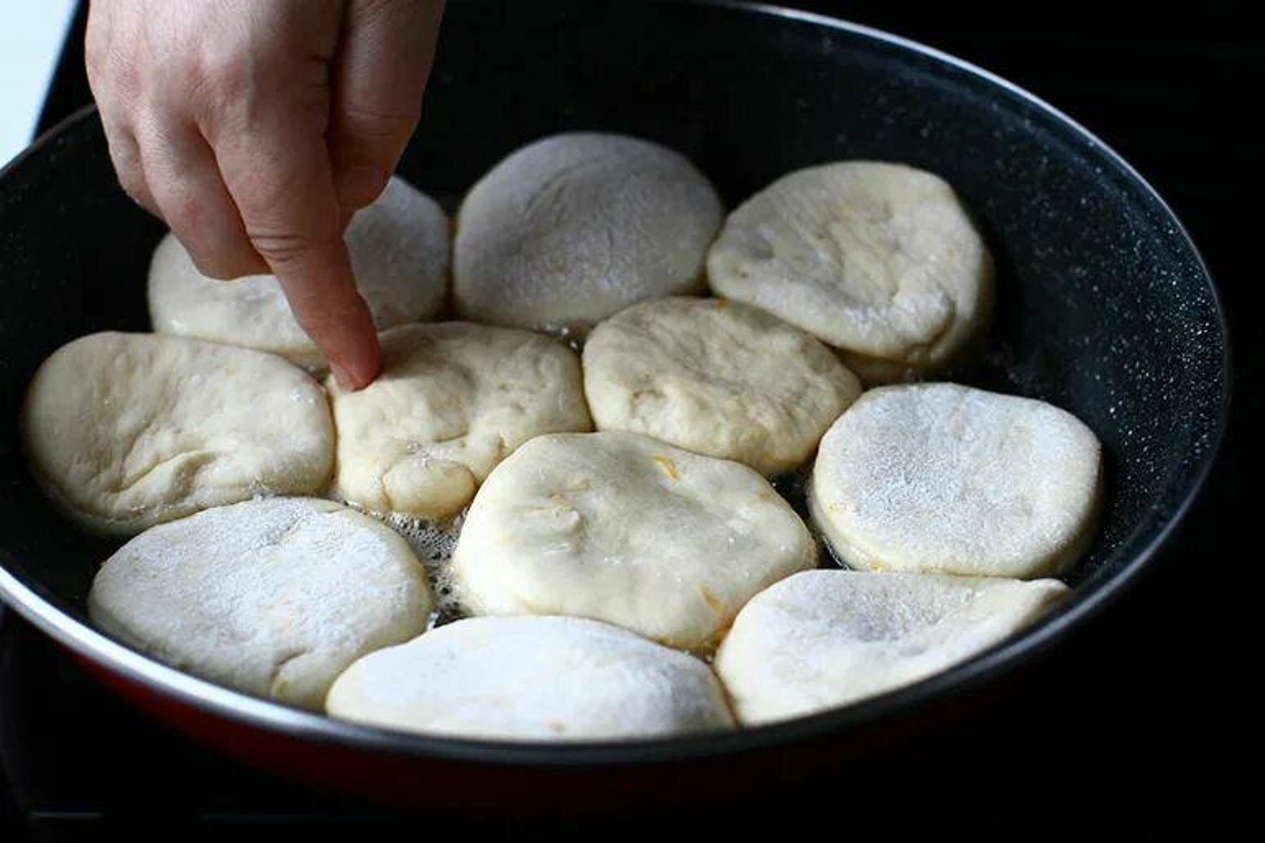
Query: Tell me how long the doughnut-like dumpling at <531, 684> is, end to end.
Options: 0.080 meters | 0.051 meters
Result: 0.080 meters
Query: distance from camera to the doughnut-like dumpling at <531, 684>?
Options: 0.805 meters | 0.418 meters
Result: 0.418 meters
